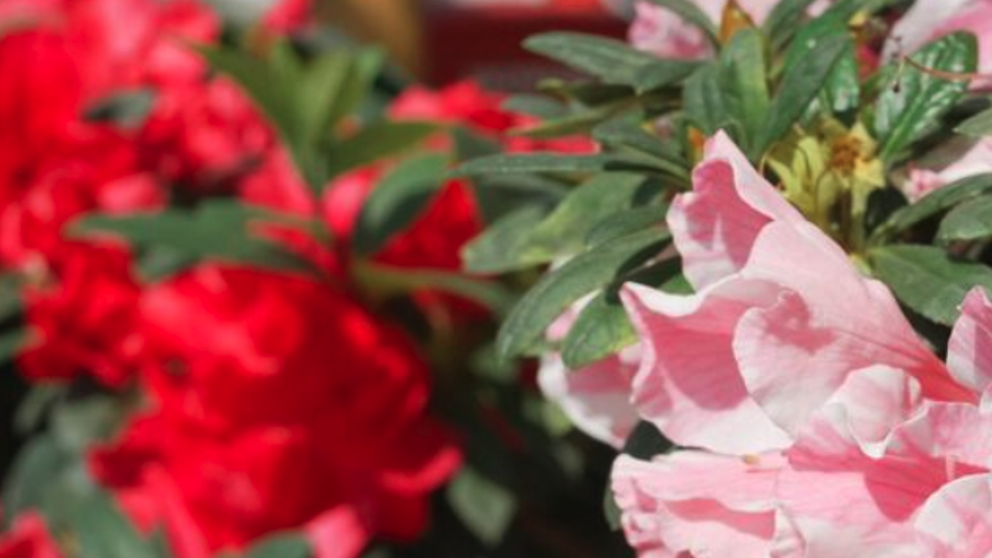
What is the direct line distance between the red azalea flower located at (276, 419) and the green leaf located at (201, 236)? [mm]
=> roughly 42mm
What's the overall length of the green leaf located at (201, 236)? [mm]
=> Maybe 47mm.
